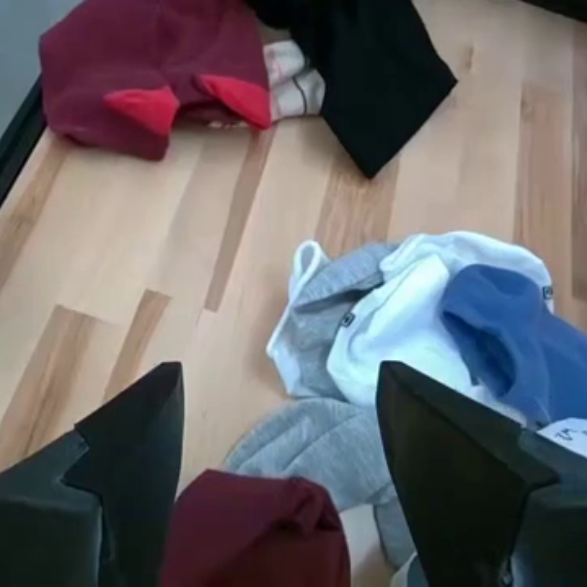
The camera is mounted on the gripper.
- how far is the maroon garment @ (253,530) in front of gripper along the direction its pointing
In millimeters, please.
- 65 millimetres
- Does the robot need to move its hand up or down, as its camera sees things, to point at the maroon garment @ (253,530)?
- down
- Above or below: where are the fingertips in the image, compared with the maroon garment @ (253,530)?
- above
